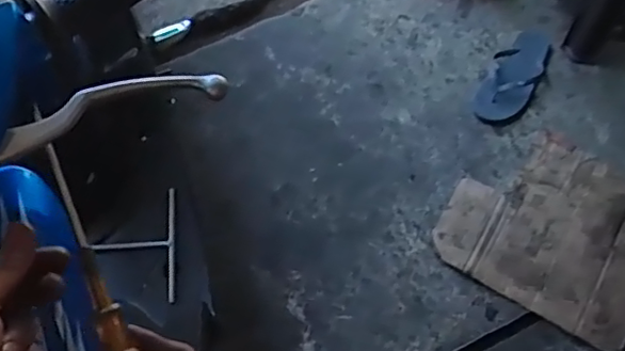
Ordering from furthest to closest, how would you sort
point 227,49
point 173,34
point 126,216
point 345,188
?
point 227,49 → point 345,188 → point 173,34 → point 126,216

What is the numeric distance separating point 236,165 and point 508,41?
0.78m

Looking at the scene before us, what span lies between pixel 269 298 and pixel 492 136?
2.168ft

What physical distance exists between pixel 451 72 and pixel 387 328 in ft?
2.23

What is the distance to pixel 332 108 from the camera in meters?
1.54

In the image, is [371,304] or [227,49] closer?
[371,304]

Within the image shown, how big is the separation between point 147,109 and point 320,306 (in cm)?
54.2

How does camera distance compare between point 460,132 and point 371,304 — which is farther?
point 460,132

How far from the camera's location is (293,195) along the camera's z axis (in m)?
1.45

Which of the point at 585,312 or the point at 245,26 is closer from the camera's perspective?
the point at 585,312

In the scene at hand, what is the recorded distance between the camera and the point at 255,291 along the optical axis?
1348 mm

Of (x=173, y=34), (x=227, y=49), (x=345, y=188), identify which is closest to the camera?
(x=173, y=34)

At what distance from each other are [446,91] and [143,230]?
0.84 m

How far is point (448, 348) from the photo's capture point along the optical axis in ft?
4.23

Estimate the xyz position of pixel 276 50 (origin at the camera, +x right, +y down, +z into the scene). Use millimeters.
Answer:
(-93, -324, 1631)

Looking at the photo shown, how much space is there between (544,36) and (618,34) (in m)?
0.20

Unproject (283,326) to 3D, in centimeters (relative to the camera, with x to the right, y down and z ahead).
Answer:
(-6.2, 32.0, 132.5)

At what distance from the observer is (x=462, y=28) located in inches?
64.76

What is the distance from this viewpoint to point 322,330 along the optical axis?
1.31 metres

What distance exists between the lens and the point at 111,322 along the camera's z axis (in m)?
0.41

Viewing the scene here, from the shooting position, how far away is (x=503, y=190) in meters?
1.45

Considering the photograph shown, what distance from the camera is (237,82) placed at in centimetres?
158.7

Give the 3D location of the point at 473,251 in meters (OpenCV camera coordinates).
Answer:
(0.354, 0.167, 1.382)
